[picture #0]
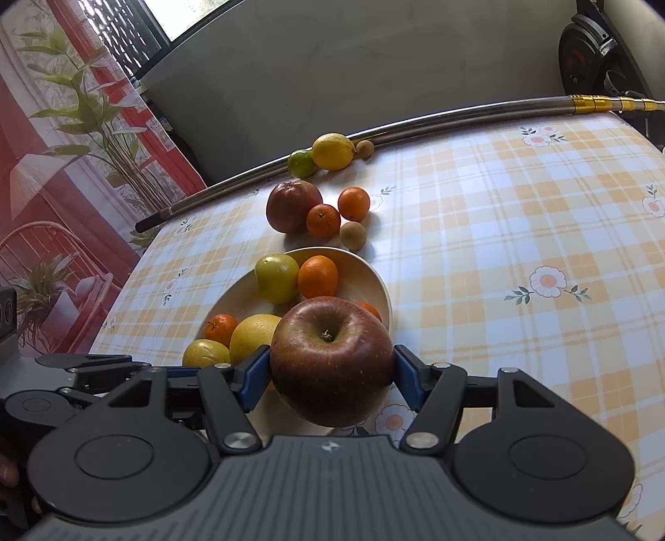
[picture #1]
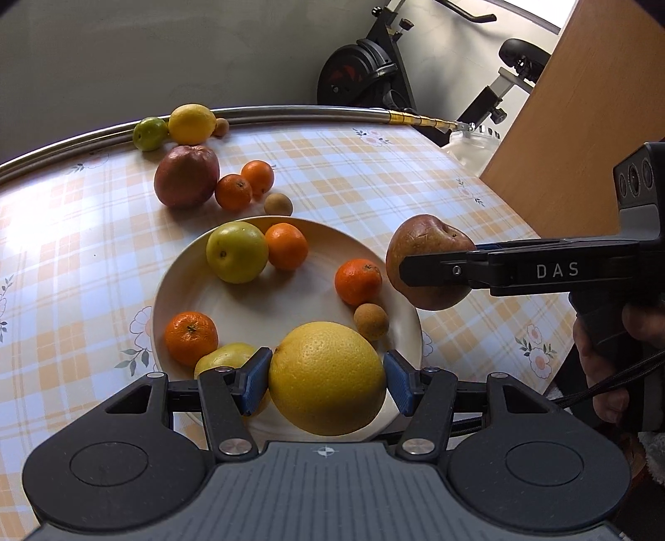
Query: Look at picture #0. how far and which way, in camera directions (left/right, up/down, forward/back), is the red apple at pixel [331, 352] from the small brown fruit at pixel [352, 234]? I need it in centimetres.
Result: left: 2.1 centimeters; down: 6.9 centimeters; back: 18.9 centimeters
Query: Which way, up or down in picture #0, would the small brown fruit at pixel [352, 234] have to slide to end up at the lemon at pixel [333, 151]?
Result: up
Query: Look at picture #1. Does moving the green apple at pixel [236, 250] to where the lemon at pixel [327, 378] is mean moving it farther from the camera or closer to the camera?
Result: closer
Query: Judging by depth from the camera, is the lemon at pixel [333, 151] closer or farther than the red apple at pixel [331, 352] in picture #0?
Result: farther
